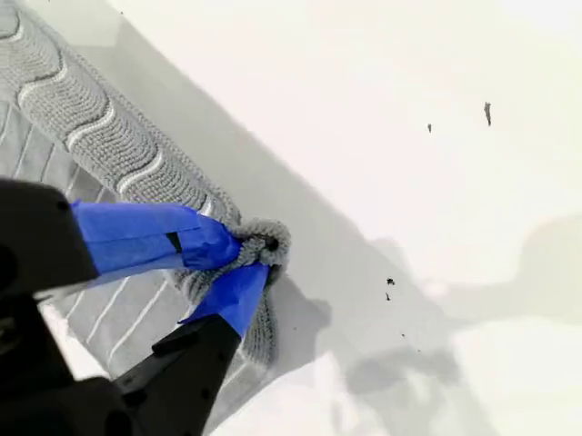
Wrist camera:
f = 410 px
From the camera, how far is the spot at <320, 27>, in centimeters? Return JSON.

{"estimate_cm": 19}

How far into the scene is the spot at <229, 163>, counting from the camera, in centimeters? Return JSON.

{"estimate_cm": 22}

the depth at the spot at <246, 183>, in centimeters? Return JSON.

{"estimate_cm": 22}

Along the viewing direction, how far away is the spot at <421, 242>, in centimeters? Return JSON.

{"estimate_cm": 18}

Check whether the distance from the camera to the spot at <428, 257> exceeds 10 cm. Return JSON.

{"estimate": true}

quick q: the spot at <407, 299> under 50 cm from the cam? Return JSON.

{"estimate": true}

